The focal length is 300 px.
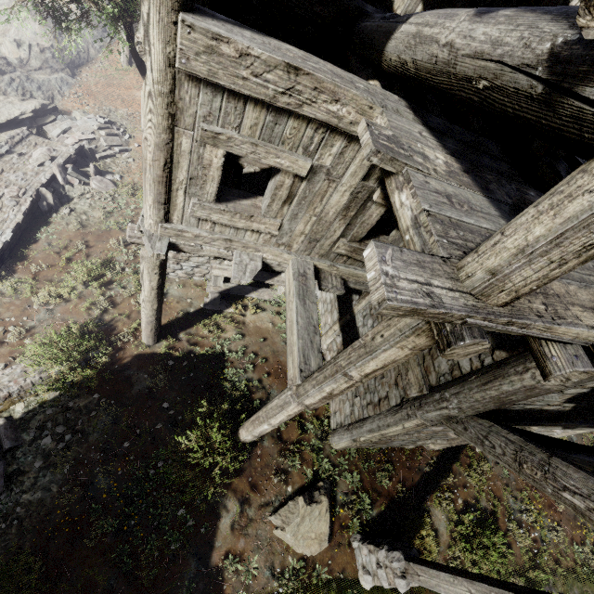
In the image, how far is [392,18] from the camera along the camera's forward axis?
11.5 ft

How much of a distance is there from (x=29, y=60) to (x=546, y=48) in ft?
68.2

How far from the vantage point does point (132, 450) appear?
21.1 ft

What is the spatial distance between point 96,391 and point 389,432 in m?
6.59

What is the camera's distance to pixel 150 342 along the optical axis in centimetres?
769

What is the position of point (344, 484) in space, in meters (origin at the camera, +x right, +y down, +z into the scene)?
(1.12, 4.38, 6.96)

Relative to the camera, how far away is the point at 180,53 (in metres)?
2.73

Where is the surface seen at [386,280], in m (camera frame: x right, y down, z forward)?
(0.54, -0.10, 1.78)

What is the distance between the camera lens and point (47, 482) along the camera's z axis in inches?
234

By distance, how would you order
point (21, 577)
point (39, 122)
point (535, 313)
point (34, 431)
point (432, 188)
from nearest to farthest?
point (535, 313), point (432, 188), point (21, 577), point (34, 431), point (39, 122)

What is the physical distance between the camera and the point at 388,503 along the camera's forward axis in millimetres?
6965

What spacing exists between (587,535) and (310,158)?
39.0ft

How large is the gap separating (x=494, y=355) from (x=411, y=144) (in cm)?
295

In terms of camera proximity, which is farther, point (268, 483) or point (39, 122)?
point (39, 122)

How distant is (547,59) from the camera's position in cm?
155

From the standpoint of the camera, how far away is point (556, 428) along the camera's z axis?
596cm

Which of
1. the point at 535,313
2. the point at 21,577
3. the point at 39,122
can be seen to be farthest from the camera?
the point at 39,122

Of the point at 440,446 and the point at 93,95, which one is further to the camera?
the point at 93,95

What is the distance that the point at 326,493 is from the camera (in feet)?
21.1

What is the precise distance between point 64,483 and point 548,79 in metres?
8.92

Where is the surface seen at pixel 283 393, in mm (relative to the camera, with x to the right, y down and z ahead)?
(-207, 1477, 4566)

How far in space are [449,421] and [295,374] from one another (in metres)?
2.49

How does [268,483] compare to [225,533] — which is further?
[268,483]
